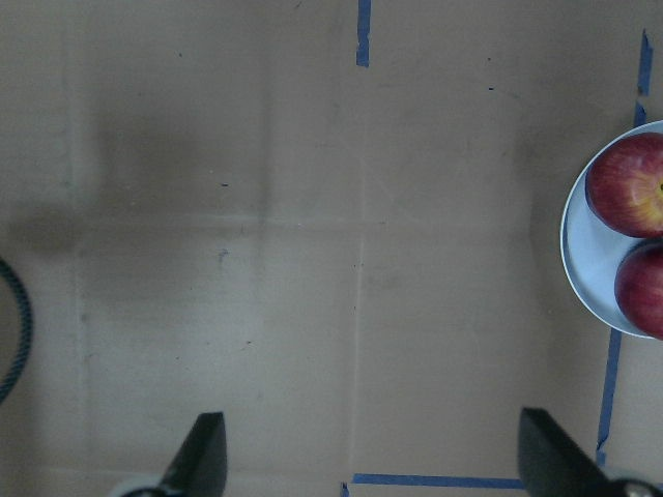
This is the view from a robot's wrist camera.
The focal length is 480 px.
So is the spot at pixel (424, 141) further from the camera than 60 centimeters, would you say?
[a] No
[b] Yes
a
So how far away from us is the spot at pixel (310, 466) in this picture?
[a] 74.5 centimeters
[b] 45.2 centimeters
b
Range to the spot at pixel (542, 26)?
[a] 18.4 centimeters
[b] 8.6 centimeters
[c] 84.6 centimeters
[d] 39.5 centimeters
d
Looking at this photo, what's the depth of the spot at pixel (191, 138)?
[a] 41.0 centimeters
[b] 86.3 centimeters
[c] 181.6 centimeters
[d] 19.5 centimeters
a
